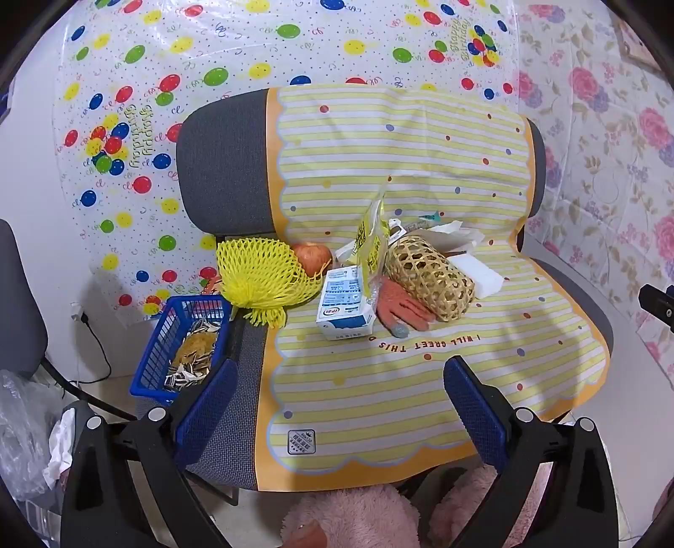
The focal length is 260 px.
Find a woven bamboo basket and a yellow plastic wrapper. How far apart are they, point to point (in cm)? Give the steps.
Woven bamboo basket: at (415, 265), depth ≈ 35.7 cm
Yellow plastic wrapper: at (263, 275), depth ≈ 34.2 cm
Difference across the image ≈ 21.1 cm
Depth difference = 35.7 − 34.2 = 1.5 cm
Distance = √(difference across the image² + depth difference²) = √(21.1² + 1.5²) = 21.2 cm
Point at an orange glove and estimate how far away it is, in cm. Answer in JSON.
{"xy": [394, 301], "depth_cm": 36.7}
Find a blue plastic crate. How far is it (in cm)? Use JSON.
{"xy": [181, 312], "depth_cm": 33.2}
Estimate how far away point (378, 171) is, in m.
0.410
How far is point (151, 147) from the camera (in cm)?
39.2
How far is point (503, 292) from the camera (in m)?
0.410
